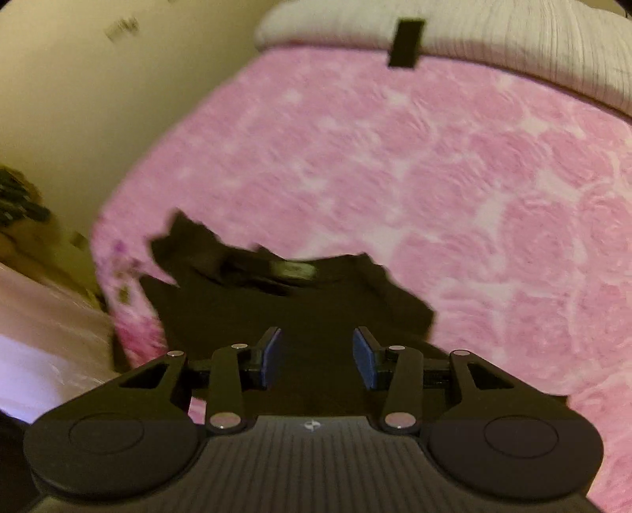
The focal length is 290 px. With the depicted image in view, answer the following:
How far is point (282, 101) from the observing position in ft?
1.902

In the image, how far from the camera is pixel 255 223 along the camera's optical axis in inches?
17.20

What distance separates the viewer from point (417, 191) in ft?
1.185

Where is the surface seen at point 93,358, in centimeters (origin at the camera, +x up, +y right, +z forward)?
(-34.8, -92.8, 90.3)

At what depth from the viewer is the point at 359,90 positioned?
1.665 feet

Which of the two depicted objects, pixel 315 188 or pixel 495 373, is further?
pixel 315 188

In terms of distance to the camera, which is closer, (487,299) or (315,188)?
(487,299)

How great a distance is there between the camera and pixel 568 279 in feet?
0.788

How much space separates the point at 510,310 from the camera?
0.257 m

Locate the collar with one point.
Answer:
(294, 270)

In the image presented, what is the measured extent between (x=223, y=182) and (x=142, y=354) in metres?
0.338

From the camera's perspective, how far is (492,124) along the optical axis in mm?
366

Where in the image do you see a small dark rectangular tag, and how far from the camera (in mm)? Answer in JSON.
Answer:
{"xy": [407, 43], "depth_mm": 464}

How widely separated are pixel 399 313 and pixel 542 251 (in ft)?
0.625

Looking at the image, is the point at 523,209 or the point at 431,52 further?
the point at 431,52

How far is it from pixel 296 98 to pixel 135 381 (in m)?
0.648

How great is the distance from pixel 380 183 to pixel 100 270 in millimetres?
640

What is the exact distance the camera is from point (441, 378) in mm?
86

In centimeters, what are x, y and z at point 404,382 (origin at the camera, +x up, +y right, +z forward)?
(-2.9, 2.3, 7.3)

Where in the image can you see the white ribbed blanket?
[513,43]
